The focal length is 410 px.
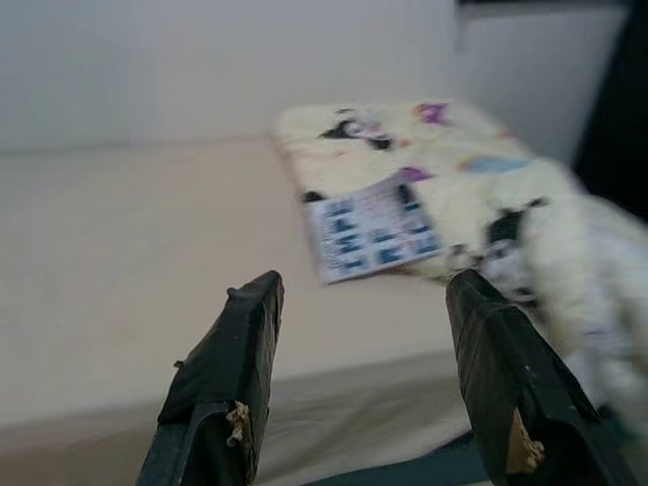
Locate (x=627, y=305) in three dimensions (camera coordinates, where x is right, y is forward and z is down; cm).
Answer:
(39.7, 53.7, 8.8)

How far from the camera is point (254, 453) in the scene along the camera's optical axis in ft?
0.233

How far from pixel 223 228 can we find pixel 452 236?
1.447ft

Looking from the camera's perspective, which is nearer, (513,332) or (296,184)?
(513,332)

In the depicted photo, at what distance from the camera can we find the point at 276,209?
0.871m

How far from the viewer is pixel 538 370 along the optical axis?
0.067 m

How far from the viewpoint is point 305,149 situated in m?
0.994

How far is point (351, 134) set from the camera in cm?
106.4

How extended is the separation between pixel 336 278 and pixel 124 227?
1.535 feet

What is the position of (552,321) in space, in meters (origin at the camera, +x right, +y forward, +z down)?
(0.313, 0.562, 0.115)

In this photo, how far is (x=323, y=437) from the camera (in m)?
0.615

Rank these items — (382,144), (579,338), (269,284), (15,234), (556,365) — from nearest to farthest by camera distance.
(556,365)
(269,284)
(579,338)
(15,234)
(382,144)

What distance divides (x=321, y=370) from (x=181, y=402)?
523 millimetres

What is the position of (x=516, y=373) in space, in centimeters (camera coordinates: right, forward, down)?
(3.1, 6.7, 2.2)

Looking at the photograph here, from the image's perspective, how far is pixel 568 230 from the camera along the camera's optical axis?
0.572 m

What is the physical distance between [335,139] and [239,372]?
3.265 ft

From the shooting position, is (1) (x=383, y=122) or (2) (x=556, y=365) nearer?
(2) (x=556, y=365)

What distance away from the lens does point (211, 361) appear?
69 mm

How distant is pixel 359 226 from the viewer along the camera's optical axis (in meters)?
0.702

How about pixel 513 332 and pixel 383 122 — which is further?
pixel 383 122

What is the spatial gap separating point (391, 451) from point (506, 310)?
66.4 centimetres

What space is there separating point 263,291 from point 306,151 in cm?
92.7

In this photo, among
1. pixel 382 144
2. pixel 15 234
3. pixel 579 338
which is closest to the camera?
pixel 579 338
